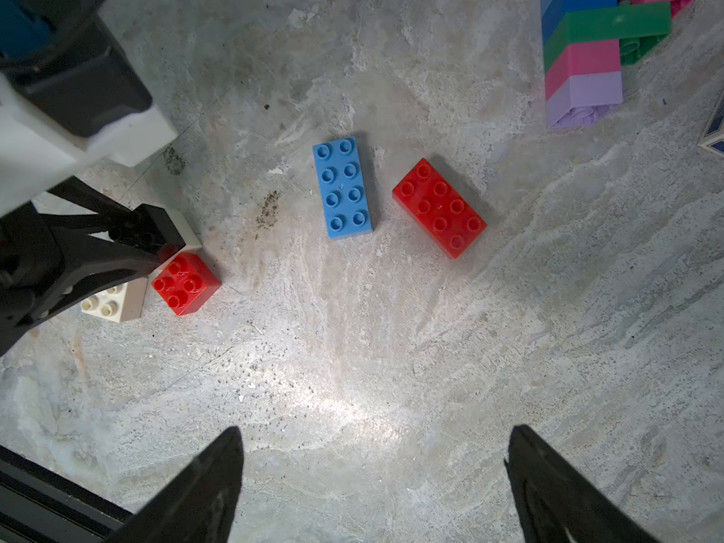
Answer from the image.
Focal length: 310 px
remaining gripper advance to the blue lego brick @ (337,157)	16cm
the blue lego brick @ (337,157) vert. offset from the gripper axis, wrist cam	up by 6cm
